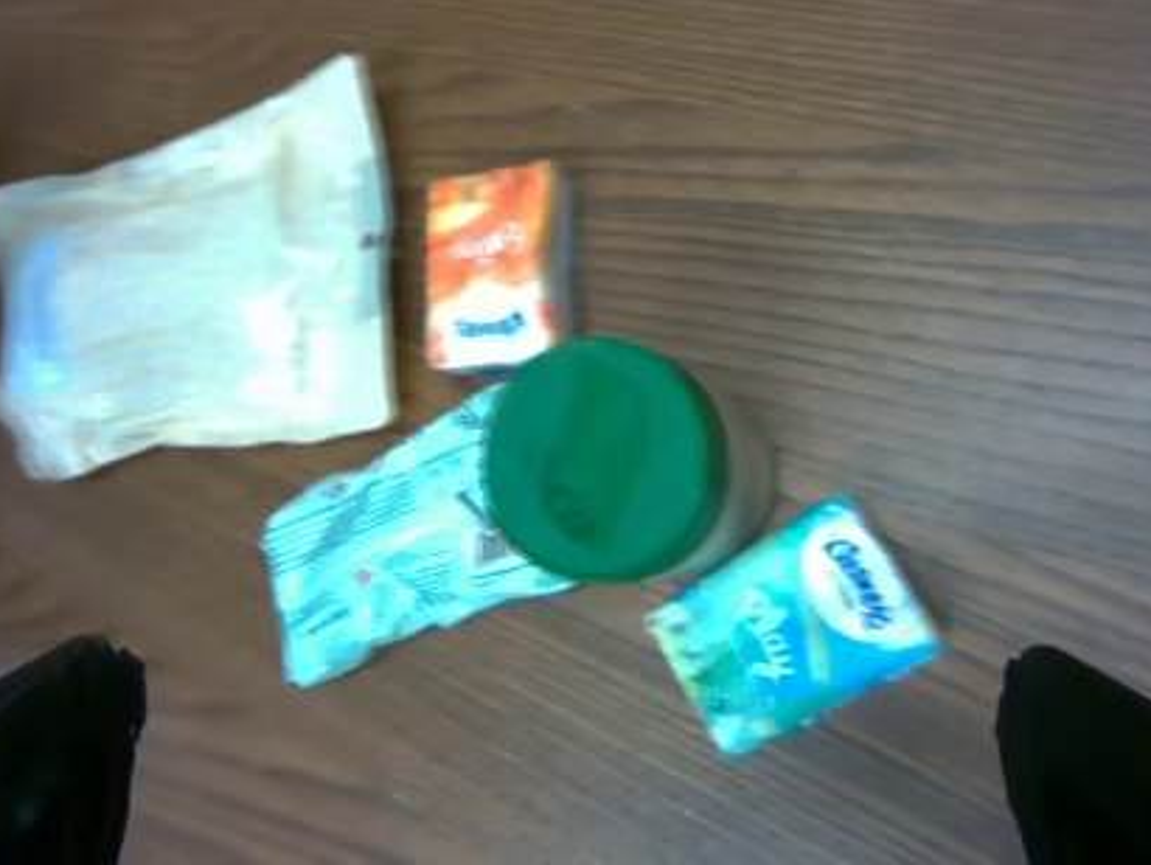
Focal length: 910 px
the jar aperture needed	6.2 cm.
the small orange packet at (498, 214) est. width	5.3 cm.
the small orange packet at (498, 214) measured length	7.6 cm.
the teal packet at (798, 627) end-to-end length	7.3 cm.
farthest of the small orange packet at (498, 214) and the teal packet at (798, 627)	The small orange packet.
